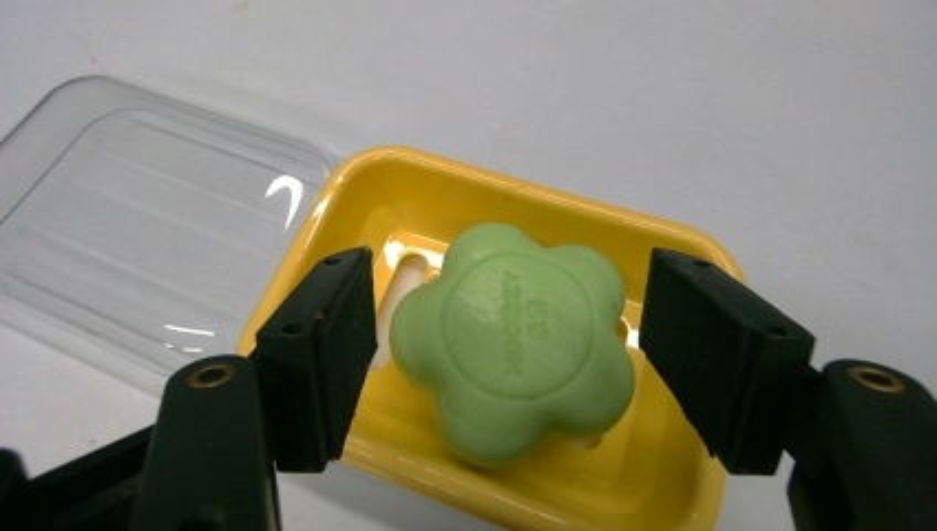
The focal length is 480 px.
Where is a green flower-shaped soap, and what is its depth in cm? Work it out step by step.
Location: (513, 337)
Edges: (480, 224), (543, 443)
Size in pixels = sqrt((543 - 480)^2 + (443 - 224)^2) = 228 px
Actual size ≈ 5.9 cm
Distance from the camera = focal length * actual size / size in pixels = 480 * 5.9 / 228 = 12.4 cm
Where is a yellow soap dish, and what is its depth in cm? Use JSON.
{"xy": [334, 211], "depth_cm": 15.0}
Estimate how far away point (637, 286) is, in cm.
15.6
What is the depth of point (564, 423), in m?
0.114
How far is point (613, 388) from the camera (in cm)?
11.5
